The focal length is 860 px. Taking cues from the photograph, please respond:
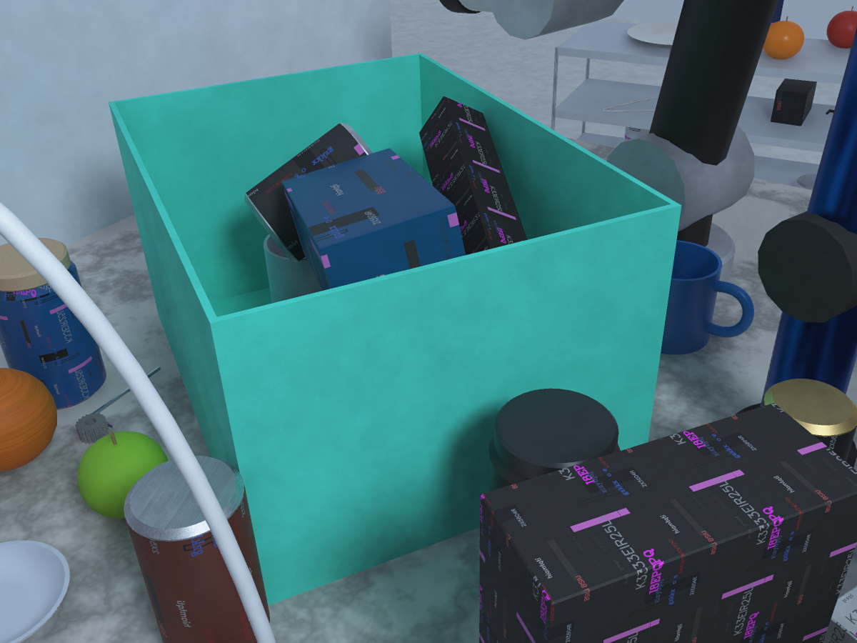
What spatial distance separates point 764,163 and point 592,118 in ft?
1.473

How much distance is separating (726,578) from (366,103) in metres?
0.621

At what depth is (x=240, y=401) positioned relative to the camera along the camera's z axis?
0.476m

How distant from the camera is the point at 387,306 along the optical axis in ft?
1.596

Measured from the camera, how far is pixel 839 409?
19.89 inches

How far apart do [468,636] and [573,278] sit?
23.3 cm

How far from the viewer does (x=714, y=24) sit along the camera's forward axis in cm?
73.4

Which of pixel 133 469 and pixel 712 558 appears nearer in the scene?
pixel 712 558

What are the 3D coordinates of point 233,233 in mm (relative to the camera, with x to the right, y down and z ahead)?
(-194, -88, 858)

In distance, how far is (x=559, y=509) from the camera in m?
0.351

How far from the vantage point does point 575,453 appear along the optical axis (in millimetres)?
461

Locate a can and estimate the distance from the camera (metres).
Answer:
[192,554], 0.463 metres

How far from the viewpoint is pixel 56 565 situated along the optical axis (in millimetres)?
579

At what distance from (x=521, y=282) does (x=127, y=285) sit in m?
0.554

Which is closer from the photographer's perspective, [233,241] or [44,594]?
[44,594]

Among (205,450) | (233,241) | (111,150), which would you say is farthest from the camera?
(111,150)

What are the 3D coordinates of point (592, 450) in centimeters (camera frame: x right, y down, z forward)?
(8.8, 6.9, 46.3)

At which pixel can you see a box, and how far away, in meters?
(371, 219), 0.574 meters

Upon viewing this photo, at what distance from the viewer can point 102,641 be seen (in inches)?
21.41
